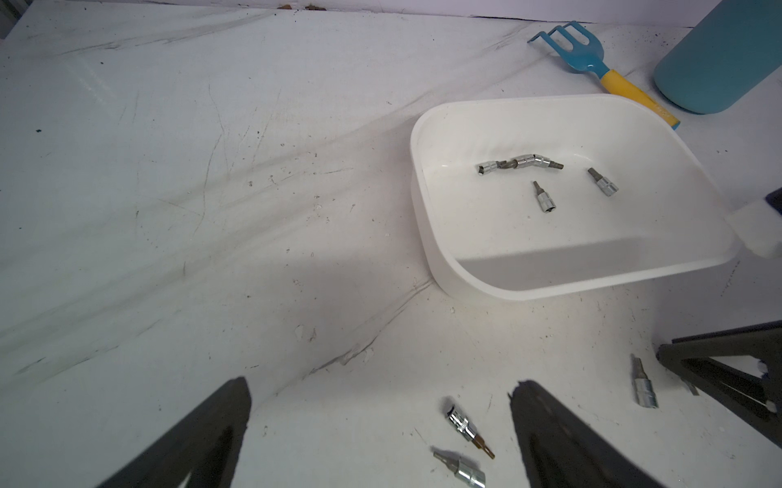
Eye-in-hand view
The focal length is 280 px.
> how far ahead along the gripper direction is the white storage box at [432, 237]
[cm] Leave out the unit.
10.7
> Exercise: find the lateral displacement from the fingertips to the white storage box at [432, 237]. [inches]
right by 1.3
